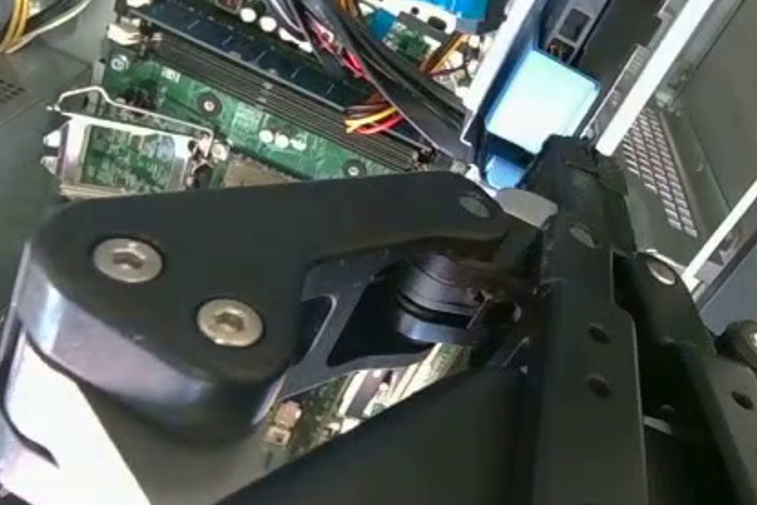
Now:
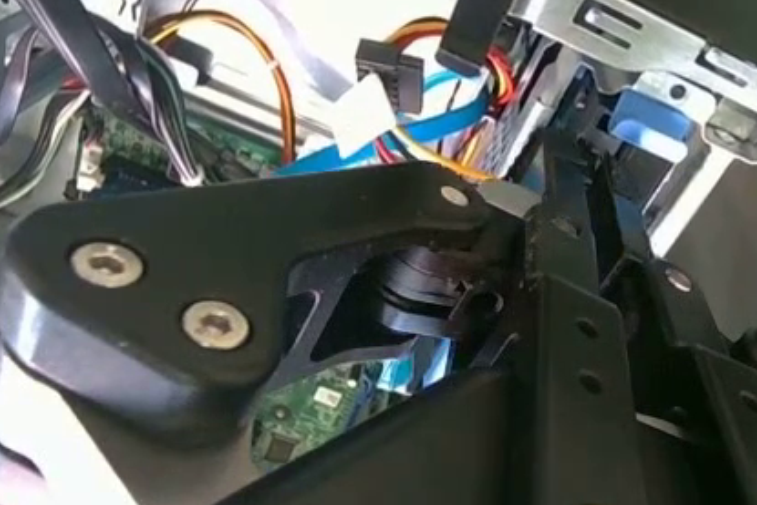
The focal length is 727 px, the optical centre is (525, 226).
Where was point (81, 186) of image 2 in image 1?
[131, 2]
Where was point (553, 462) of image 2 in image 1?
on the gripper
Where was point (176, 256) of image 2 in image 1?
on the gripper
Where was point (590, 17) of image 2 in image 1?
out of view
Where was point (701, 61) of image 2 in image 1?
out of view
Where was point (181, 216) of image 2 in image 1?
on the gripper
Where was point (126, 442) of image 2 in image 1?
on the gripper
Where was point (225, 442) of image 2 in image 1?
on the gripper
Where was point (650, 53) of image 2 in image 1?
out of view
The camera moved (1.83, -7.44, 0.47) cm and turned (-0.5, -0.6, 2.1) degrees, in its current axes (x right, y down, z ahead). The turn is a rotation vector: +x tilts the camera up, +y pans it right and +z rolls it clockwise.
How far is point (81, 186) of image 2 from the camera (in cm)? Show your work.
In image 1: (131, 2)
Lens distortion: small
Corrected for the turn = (131, 2) rotated by (0.5, 0.6, -2.1) degrees = (132, 11)
Disparity in y = 11 − 186 = -175 px
Pixels from centre = 11 − 226 = -215 px
Depth = (focal length × move down − pixels from centre × move ahead) / disparity = (727 × (-7.44) − (-215) × 0.47) / (-175) = (-5408.88 − (-101.05)) / (-175) = -5307.83 / (-175) = 30.3 cm
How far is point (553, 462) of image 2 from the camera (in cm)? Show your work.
In image 1: it moves with the camera, so can't triangulate
Estimated depth ≈ 6.8 cm
